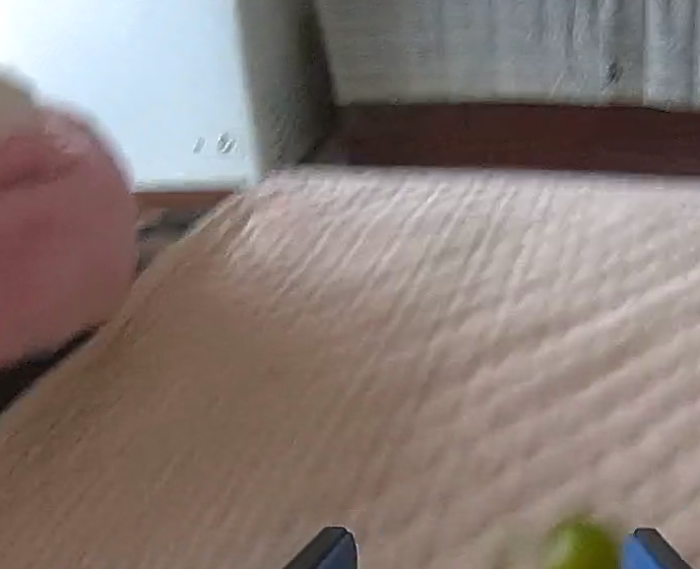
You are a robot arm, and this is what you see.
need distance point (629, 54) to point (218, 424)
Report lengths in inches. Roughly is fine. distance from point (629, 54) to point (218, 424) is roughly 62 in
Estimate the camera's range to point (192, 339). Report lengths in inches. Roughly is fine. Along the camera's viewing axis, point (192, 339) is 15 in out.
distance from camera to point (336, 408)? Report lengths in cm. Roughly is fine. Point (336, 408) sits 32 cm from the camera.
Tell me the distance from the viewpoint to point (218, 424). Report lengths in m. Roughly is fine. From the viewpoint of this photo, point (218, 424) is 0.32 m away.
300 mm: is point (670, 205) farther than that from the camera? yes
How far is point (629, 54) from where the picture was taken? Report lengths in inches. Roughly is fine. The distance between the lens and point (629, 54) is 63 in.
